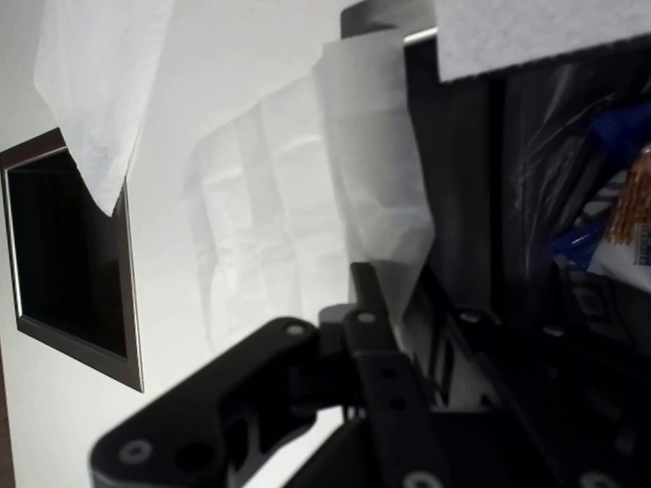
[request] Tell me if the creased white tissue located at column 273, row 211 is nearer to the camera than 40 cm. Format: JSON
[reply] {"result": true}
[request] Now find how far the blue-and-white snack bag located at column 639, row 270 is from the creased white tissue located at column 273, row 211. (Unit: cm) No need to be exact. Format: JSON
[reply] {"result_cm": 21}
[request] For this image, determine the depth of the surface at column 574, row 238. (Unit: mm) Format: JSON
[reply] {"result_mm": 327}
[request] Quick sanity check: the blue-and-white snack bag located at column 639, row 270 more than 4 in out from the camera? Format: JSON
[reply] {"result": true}
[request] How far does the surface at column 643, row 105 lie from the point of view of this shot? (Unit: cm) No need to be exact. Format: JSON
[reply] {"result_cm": 29}
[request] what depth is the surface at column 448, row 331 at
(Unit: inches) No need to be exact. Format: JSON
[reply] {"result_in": 5}
